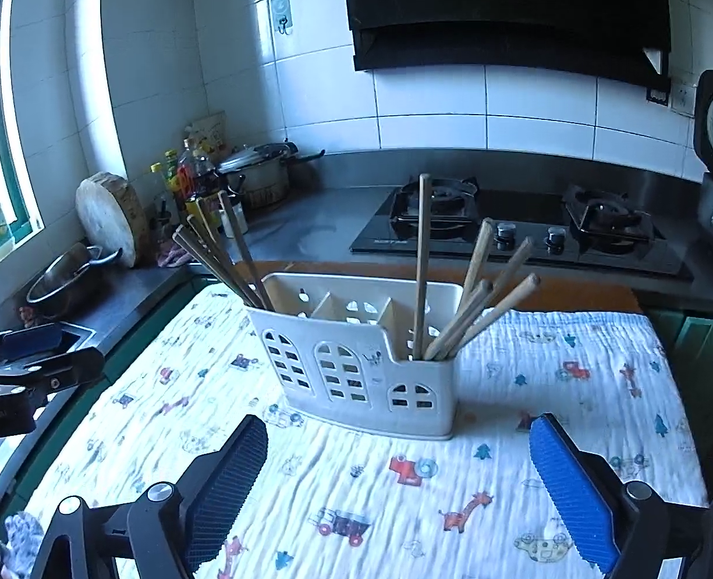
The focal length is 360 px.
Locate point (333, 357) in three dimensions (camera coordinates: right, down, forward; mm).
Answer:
(-20, 57, 300)

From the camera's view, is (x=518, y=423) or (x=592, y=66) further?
(x=592, y=66)

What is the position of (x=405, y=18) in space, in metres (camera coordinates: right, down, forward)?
(0.106, -0.726, 0.750)

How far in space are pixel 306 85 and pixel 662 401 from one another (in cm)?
120.4

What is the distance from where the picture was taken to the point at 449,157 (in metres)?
0.991

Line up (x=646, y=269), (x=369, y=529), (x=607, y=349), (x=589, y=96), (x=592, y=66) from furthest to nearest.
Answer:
(x=589, y=96), (x=592, y=66), (x=646, y=269), (x=607, y=349), (x=369, y=529)

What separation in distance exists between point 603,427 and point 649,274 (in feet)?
1.459

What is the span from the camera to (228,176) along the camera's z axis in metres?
1.019

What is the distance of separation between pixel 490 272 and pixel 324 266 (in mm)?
305

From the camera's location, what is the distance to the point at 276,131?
1149mm

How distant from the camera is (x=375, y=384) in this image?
30.2 centimetres

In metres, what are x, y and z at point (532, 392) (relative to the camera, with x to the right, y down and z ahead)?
(0.191, 0.111, 0.347)

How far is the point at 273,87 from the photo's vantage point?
1.062m

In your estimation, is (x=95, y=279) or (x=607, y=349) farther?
(x=95, y=279)

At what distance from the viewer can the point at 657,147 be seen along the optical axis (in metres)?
0.726

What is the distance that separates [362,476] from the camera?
29.9 centimetres

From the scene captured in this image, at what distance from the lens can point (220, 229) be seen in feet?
3.210

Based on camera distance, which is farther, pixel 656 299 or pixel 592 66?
pixel 592 66

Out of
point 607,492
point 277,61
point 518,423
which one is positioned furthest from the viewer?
point 277,61

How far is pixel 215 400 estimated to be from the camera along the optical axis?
0.415 metres

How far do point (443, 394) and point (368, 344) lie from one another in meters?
0.081

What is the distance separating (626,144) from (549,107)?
0.262 metres

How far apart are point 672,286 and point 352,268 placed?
632 millimetres
